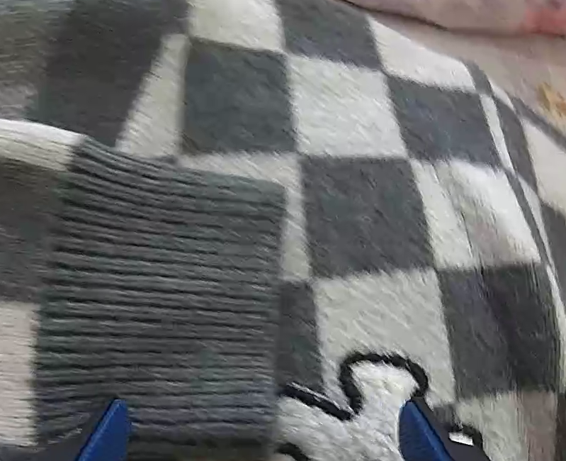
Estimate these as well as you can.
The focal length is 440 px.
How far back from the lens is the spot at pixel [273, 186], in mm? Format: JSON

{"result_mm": 144}

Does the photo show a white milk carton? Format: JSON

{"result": false}

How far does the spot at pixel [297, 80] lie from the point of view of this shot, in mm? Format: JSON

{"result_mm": 163}

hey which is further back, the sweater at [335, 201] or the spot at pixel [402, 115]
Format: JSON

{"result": "spot at pixel [402, 115]"}

